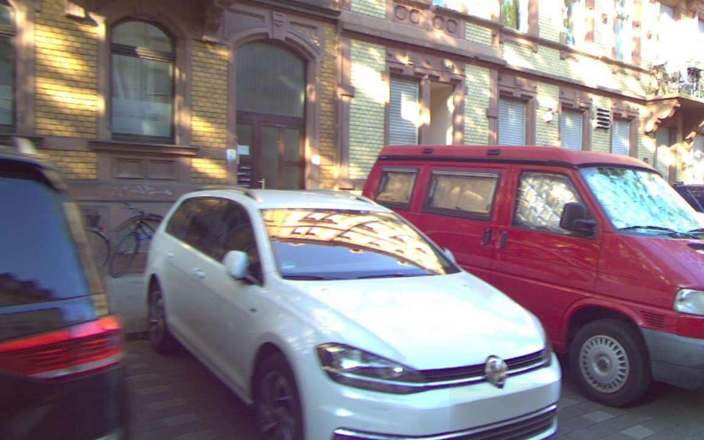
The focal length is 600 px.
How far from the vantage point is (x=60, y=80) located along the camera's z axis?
908 cm

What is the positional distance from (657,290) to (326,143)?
26.3ft

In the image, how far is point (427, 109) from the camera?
12547mm

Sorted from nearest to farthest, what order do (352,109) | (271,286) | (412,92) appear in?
(271,286) → (352,109) → (412,92)

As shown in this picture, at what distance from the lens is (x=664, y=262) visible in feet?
13.4

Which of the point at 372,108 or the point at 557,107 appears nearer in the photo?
the point at 372,108

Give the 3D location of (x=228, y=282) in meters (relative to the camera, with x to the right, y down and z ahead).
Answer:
(-0.80, 0.39, 4.04)

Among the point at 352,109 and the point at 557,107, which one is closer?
the point at 352,109

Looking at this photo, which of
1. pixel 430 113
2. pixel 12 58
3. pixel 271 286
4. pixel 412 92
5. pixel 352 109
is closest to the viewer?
pixel 271 286

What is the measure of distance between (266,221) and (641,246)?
2.69m

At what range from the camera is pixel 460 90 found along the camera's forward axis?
13.1 m

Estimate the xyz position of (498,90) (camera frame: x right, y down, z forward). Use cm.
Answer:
(342, -291, 1381)

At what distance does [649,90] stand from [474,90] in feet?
24.1

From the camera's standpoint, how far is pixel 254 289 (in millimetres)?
3726

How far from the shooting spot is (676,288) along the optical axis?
13.1 ft

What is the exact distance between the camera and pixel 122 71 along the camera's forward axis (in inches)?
396

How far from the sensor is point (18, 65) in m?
8.90

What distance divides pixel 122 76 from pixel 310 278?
776 centimetres

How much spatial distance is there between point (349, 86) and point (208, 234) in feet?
23.8

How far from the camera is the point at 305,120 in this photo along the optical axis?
37.3 ft

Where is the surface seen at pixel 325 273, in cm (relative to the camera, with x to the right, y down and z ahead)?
(-16, 31, 376)

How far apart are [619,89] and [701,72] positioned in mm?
3227

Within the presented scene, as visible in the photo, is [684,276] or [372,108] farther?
[372,108]
